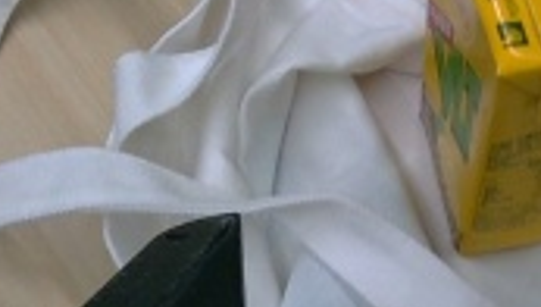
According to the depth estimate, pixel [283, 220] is 0.213 m from the camera.
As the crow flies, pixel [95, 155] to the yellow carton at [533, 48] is 0.124 m.
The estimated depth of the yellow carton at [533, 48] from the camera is 0.144 m.
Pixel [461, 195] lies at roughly 0.205 m from the camera.
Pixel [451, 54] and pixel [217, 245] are 0.119 m apart.
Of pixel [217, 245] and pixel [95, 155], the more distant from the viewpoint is pixel [95, 155].
